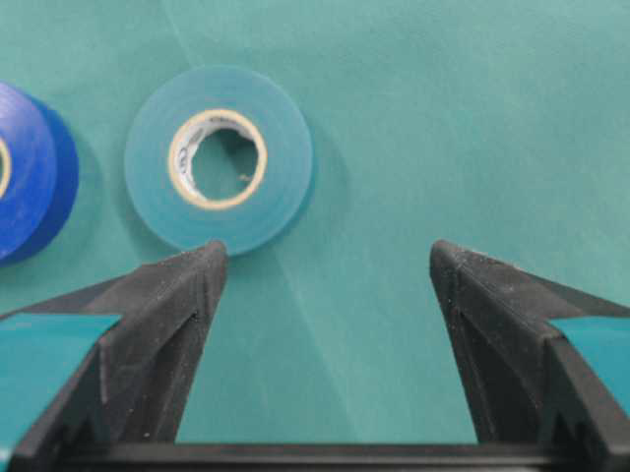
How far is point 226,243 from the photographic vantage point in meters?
0.230

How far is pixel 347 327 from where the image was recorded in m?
0.240

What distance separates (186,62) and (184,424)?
5.71 inches

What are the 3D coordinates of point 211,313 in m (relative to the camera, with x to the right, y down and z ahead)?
(-0.023, 0.020, 0.154)

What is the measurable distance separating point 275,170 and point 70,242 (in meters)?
0.092

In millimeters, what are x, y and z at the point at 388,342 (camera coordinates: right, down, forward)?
(31, 42, 238)

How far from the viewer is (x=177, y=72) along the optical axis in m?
0.256

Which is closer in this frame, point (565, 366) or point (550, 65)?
point (565, 366)

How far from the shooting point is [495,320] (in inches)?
4.59

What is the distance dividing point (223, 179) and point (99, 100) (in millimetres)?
63

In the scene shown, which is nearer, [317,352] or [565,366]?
[565,366]

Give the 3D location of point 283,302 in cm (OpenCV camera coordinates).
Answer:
(-0.9, 2.7, 24.4)

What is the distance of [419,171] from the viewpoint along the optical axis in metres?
0.241

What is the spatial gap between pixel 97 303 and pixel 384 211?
148 mm

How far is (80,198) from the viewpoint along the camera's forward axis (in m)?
0.256

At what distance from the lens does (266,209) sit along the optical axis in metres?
0.229

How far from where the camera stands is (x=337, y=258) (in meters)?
0.242

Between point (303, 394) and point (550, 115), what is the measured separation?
142 mm

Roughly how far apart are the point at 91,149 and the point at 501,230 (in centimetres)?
16.7

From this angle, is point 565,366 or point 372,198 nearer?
point 565,366

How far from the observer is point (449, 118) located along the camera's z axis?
241mm
